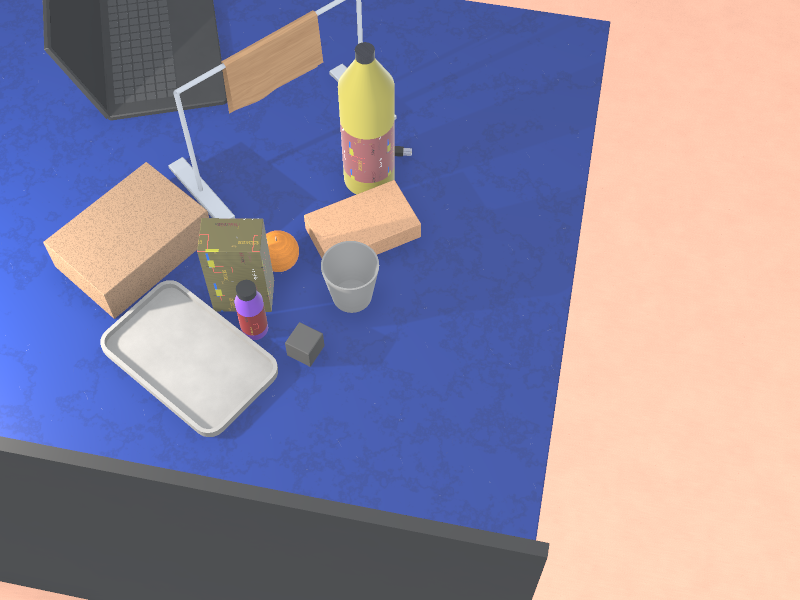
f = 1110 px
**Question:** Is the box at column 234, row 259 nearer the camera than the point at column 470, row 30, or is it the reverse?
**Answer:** box at column 234, row 259

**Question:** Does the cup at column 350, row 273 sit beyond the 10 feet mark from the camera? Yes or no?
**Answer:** No

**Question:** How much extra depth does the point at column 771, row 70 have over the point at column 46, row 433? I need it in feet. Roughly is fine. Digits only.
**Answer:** 4

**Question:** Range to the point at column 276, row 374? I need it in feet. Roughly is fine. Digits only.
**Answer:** 6

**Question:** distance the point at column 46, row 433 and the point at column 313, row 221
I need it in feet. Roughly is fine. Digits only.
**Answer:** 2

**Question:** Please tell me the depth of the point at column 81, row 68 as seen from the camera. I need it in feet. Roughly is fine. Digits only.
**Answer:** 6

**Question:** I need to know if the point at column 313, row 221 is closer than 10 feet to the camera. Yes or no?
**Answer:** Yes

